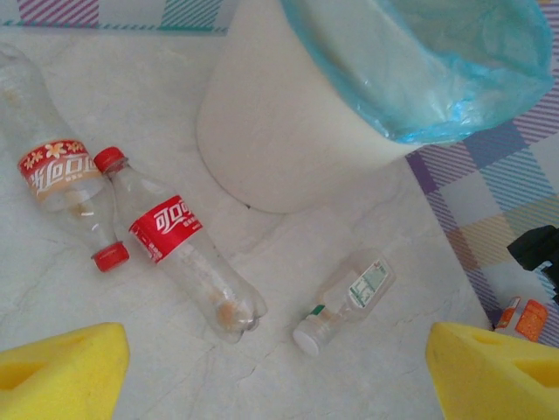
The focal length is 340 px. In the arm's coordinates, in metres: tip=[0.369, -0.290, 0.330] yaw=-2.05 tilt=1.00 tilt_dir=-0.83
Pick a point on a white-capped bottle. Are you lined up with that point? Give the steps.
White-capped bottle: pixel (344, 301)
Where the gripper would land, going straight down: (129, 368)
Offset right in the picture ≈ 0.229 m
Offset up in the picture ≈ 0.075 m
Picture right, in the arm's axes = (cos(yaw), sin(yaw)) = (cos(-2.05), sin(-2.05)) = (-0.461, -0.887)
Picture up, in the arm's axes = (-sin(yaw), cos(yaw)) = (0.887, -0.461)
Move = offset right × picture right + offset up × picture up = 0.229 × (-0.461, -0.887) + 0.075 × (0.887, -0.461) = (-0.039, -0.238) m
Goal = tip + move = (0.369, -0.290) + (-0.039, -0.238) = (0.330, -0.528) m
Length of the move = √((-0.039)² + (-0.238)²) = 0.241 m
Lined up (within 0.02 m)? 0.241 ≥ 0.02, so no
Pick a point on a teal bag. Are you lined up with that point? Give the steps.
Teal bag: pixel (431, 70)
Where the gripper would land, going straight down: (129, 368)
Offset right in the picture ≈ 0.111 m
Offset up in the picture ≈ 0.160 m
Picture right, in the arm's axes = (cos(yaw), sin(yaw)) = (cos(-2.05), sin(-2.05)) = (-0.461, -0.887)
Picture up, in the arm's axes = (-sin(yaw), cos(yaw)) = (0.887, -0.461)
Move = offset right × picture right + offset up × picture up = 0.111 × (-0.461, -0.887) + 0.160 × (0.887, -0.461) = (0.091, -0.172) m
Goal = tip + move = (0.369, -0.290) + (0.091, -0.172) = (0.460, -0.462) m
Length of the move = √(0.091² + (-0.172)²) = 0.195 m
Lined up (within 0.02 m)? 0.195 ≥ 0.02, so no
